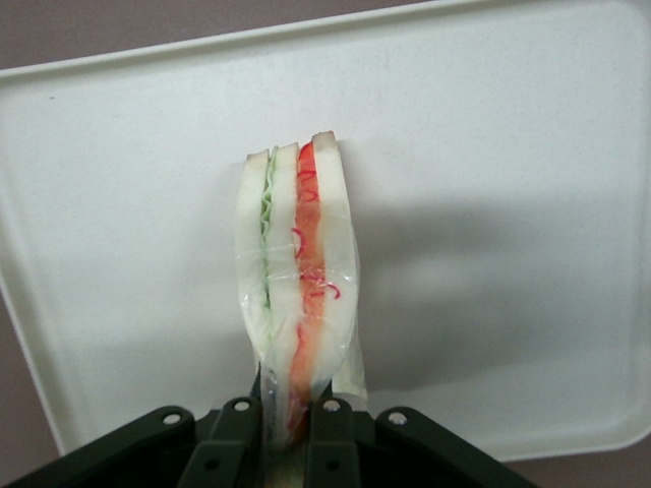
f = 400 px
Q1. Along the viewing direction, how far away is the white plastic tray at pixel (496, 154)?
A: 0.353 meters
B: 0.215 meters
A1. B

